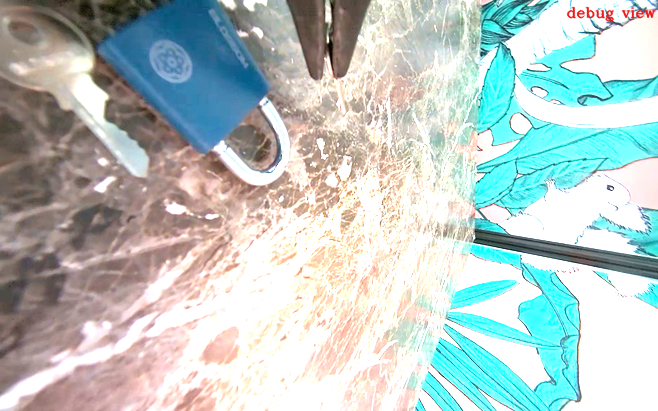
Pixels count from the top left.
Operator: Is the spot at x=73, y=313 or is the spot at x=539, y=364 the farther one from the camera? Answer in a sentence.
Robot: The more distant is the spot at x=539, y=364.
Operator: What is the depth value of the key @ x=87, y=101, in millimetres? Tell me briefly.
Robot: Somewhere near 63 millimetres.
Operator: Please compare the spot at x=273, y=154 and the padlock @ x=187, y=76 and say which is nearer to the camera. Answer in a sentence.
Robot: It's the padlock @ x=187, y=76.
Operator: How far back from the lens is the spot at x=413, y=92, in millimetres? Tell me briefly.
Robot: Around 230 millimetres.
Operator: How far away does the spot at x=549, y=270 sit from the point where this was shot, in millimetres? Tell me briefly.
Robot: Estimated at 534 millimetres.
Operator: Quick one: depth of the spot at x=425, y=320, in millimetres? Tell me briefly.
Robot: 341 millimetres, roughly.
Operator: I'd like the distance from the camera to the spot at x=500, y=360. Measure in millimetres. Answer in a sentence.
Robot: I'd estimate 404 millimetres.
